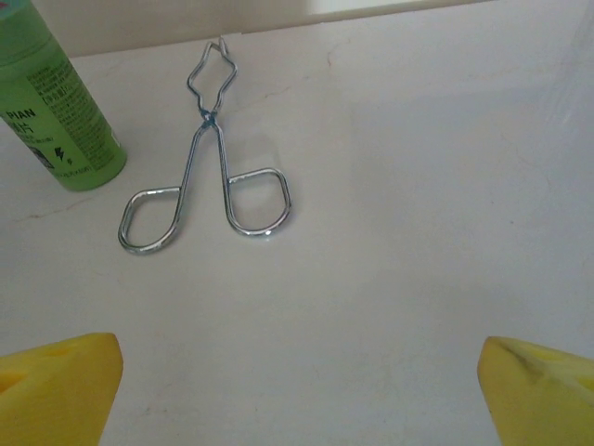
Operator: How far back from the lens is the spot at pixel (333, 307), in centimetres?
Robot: around 17.4 cm
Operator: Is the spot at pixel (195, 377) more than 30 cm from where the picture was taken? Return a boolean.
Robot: false
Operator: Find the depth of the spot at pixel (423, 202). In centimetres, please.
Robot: around 20.6 cm
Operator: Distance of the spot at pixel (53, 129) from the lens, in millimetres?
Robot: around 213 mm
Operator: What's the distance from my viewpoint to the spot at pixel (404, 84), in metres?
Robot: around 0.280 m
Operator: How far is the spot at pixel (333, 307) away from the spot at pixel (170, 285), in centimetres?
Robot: around 8.7 cm
